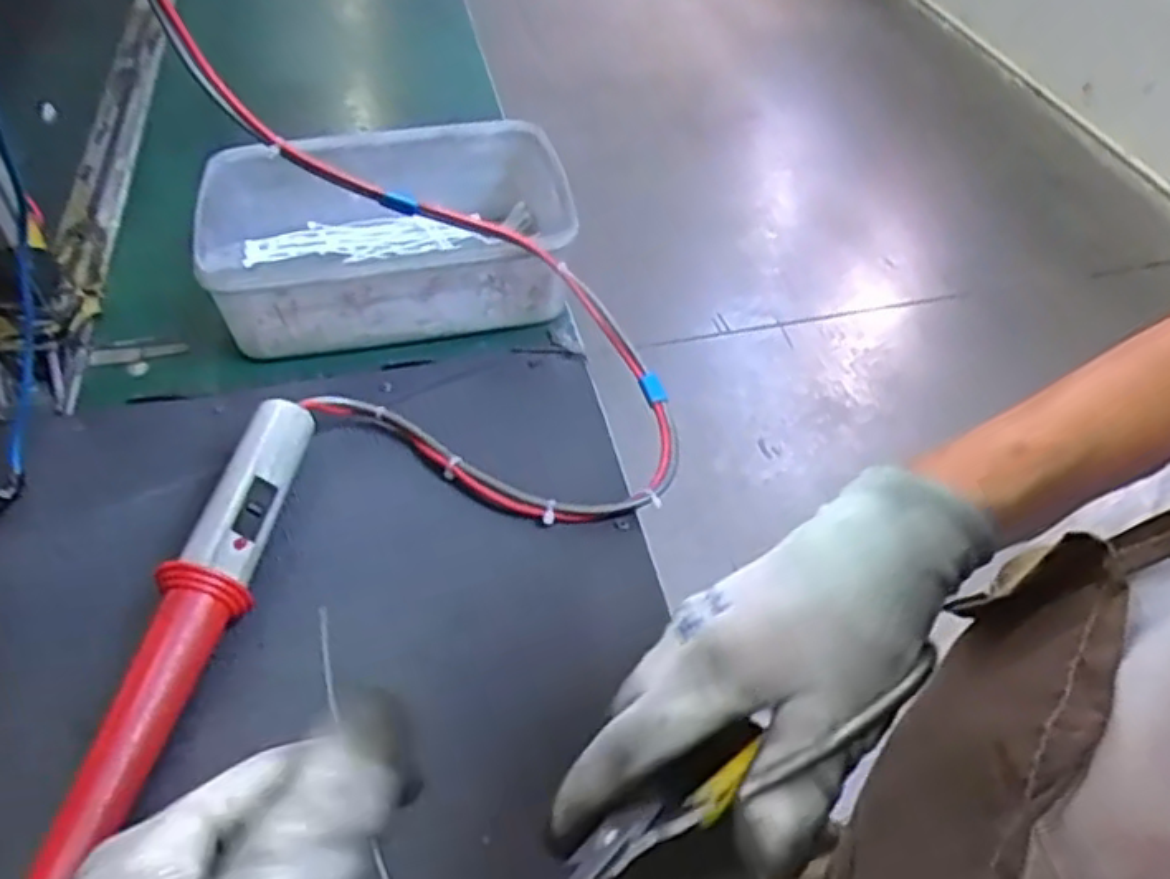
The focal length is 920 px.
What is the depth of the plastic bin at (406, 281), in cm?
58.7
